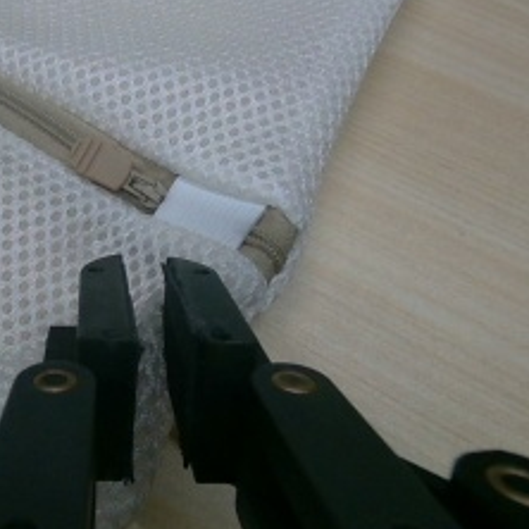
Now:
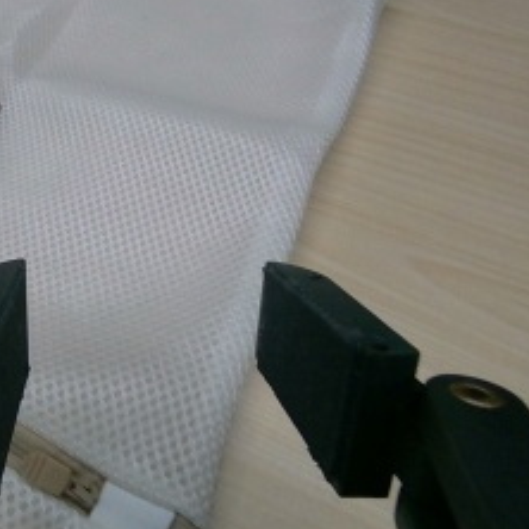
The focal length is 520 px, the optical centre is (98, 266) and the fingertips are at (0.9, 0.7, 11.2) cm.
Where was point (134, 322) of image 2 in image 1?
[218, 18]
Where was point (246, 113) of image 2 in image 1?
out of view
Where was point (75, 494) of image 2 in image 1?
[135, 189]
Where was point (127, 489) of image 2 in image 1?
[203, 185]
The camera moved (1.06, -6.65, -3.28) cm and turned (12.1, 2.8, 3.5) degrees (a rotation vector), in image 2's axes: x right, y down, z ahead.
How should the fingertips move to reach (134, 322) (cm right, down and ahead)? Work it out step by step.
Match in image 1: (218, 18)
Lens distortion: small
Corrected for the turn = (218, 18) rotated by (-12.1, -2.8, -3.5) degrees = (173, 138)
Disparity in y = 138 - 322 = -184 px
Pixels from centre = 138 - 266 = -128 px
Depth = (focal length * move down - pixels from centre * move ahead) / disparity = (520 * (-6.65) - (-128) * (-3.28)) / (-184) = (-3458 - 419.84) / (-184) = -3877.84 / (-184) = 21.1 cm
Right of the camera = (x - centre x) * depth / focal length = (134 - 98) * 21.1 / 520 = 1.5 cm
Down from the camera = (y - centre y) * depth / focal length = (322 - 266) * 21.1 / 520 = 2.3 cm
Offset = (right, down, depth) - fingertips = (1.5, 2.3, 21.1) - (0.9, 0.7, 11.2) = (0.6, 1.6, 9.9) cm
If I closed now, would that point be between the fingertips? no
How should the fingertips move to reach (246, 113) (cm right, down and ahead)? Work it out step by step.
Match in image 1: out of view, so can't triangulate
Depth ≈ 27.7 cm
Right of the camera = (x - centre x) * depth / focal length = (246 - 98) * 27.7 / 520 = 7.9 cm
Down from the camera = (y - centre y) * depth / focal length = (113 - 266) * 27.7 / 520 = -8.2 cm
Offset = (right, down, depth) - fingertips = (7.9, -8.2, 27.7) - (0.9, 0.7, 11.2) = (7.0, -8.9, 16.5) cm
If I closed now, would that point be between the fingertips? no
